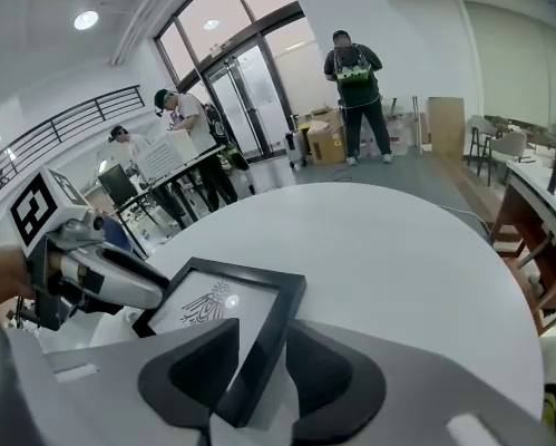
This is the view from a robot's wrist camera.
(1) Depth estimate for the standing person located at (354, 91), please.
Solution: ~1.50m
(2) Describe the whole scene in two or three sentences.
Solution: Dark gripper jaws in the foreground are at a black-framed picture by a white table, and a second gripper with a black-and-white square marker is on the left. Behind the table, people in dark caps stand near a desk on the left, and a person in dark clothes with something green on their back stands near cardboard boxes. The room has white walls, glass doors and a railing at the upper left.
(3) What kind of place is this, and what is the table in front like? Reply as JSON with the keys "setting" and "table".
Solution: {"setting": "indoor workspace", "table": "round and white"}
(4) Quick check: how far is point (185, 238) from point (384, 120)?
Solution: ~2.35m
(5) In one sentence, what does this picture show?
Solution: A wide-angle view from a gripper shows a framed drawing at a round white table, with another hand-held gripper on the left and people standing in the room behind.
